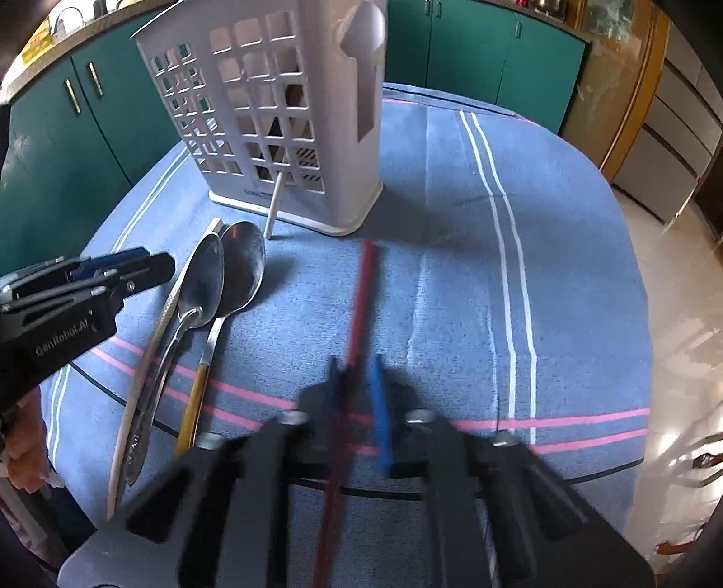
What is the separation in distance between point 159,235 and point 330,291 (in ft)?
0.494

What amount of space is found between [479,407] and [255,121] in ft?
0.579

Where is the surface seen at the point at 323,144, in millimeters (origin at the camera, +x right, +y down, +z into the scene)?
(-15, -69, 116)

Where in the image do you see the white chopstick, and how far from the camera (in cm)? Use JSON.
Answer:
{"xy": [140, 379], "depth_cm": 11.9}

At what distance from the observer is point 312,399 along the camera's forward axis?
3.51 inches

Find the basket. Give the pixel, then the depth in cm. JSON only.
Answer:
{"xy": [290, 114], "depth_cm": 10.5}

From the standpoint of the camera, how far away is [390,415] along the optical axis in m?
0.080

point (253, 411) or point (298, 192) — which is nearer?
point (253, 411)

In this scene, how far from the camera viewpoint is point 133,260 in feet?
0.365

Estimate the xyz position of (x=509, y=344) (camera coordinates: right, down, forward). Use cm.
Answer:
(8.0, 2.7, 13.0)

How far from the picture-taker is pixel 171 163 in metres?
0.231

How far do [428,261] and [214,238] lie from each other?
0.122 m

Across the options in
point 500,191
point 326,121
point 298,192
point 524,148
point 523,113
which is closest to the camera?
point 326,121

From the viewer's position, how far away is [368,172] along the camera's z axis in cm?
15.9

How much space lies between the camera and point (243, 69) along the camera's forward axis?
0.085 metres

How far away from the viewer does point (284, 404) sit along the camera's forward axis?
0.391 ft

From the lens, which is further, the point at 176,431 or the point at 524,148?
the point at 524,148

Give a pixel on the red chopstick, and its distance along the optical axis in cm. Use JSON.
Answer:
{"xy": [361, 294], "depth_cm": 14.8}

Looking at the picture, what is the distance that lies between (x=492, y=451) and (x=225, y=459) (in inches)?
2.76

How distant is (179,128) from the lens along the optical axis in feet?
0.421
